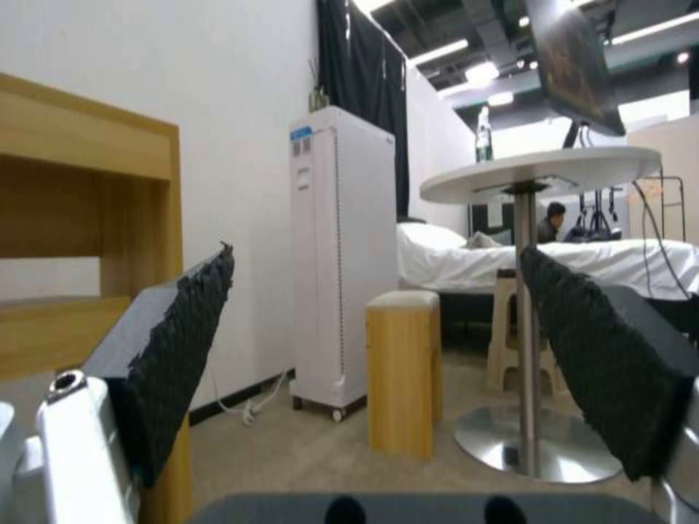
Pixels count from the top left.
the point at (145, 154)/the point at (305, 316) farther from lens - The point at (305, 316).
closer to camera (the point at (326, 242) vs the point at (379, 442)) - The point at (379, 442).
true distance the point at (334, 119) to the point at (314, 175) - 0.19 metres.
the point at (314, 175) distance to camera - 1.51 metres.
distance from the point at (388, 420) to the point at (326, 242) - 0.59 metres.
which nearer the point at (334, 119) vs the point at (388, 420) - The point at (388, 420).
